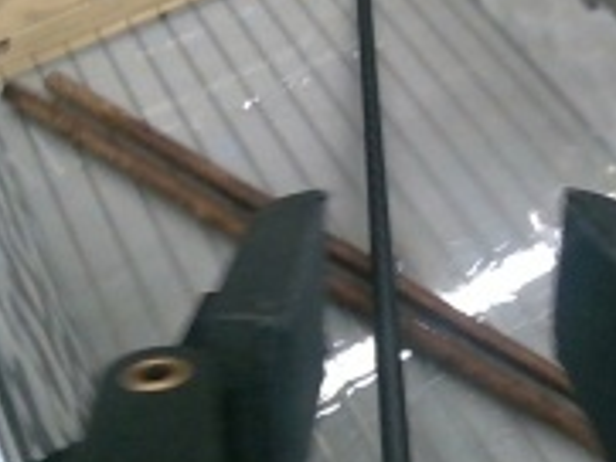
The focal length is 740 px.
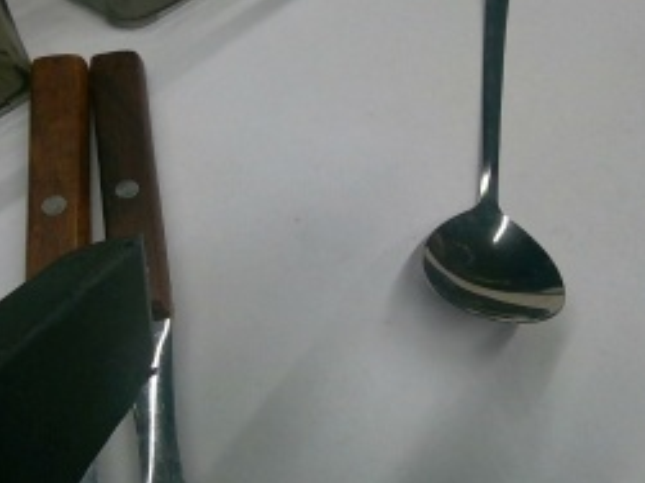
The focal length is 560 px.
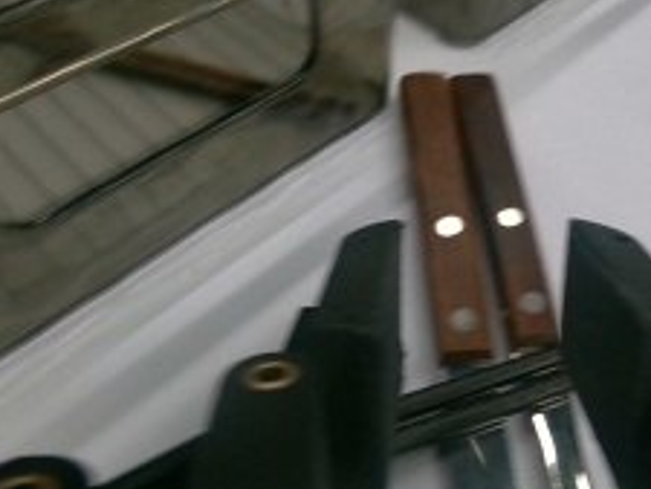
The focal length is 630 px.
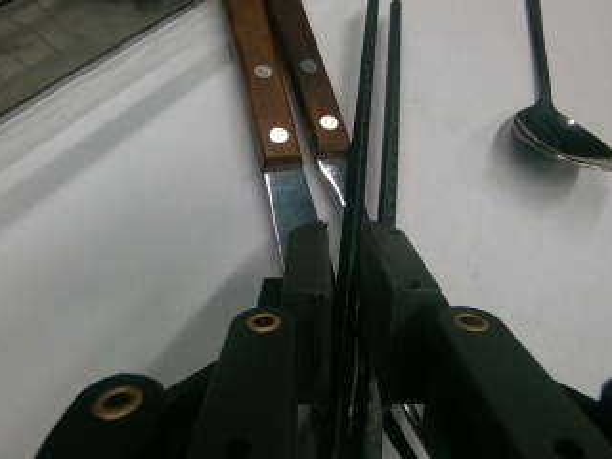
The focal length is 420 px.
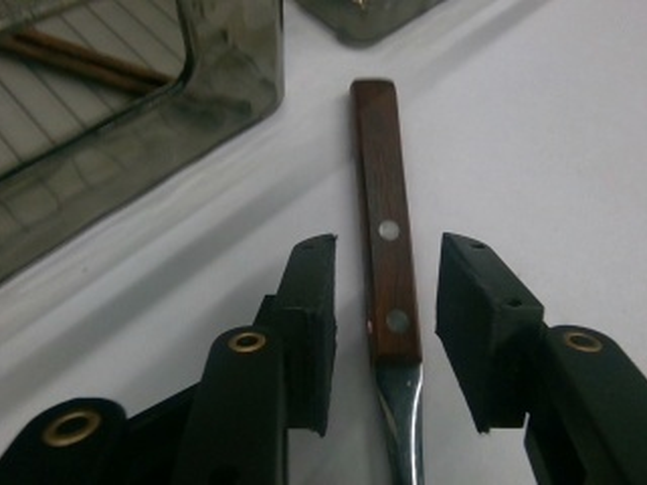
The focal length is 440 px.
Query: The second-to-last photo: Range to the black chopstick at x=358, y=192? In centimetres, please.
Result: In camera coordinates, the black chopstick at x=358, y=192 has a depth of 13.5 centimeters.
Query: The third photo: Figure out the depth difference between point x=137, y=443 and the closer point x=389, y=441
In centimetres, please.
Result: Along the optical axis, point x=137, y=443 lies beyond point x=389, y=441 by 6.6 centimeters.
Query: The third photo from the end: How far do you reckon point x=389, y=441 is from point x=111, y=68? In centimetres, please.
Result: Between point x=389, y=441 and point x=111, y=68, the distance is 17.9 centimeters.
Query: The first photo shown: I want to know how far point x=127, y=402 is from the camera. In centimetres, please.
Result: Point x=127, y=402 has a depth from the camera of 6.8 centimeters.
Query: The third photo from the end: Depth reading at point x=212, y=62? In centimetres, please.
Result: The distance from the camera to point x=212, y=62 is 21.8 centimeters.
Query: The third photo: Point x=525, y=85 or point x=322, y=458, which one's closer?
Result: Looking at point x=322, y=458 and point x=525, y=85, the camera sits closer to point x=322, y=458.
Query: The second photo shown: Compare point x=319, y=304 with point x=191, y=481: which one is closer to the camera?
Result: Between point x=191, y=481 and point x=319, y=304, the nearer to the camera turns out to be point x=191, y=481.
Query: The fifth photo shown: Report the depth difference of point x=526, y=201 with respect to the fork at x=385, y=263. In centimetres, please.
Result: Relative to the fork at x=385, y=263, point x=526, y=201 is further back by 2.4 centimeters.
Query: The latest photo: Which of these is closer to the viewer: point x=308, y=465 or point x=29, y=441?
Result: When point x=308, y=465 and point x=29, y=441 are compared by distance to the camera, the closer is point x=29, y=441.
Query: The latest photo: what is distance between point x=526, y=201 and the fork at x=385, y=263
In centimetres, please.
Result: Point x=526, y=201 and the fork at x=385, y=263 sit about 6.1 centimeters from each other.
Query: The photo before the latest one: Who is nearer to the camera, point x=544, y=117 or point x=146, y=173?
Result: Comparing how far point x=544, y=117 and point x=146, y=173 are from the camera, the nearer is point x=146, y=173.
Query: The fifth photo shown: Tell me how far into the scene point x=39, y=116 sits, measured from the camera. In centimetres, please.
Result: From where the picture was taken, point x=39, y=116 is about 14.8 centimeters away.
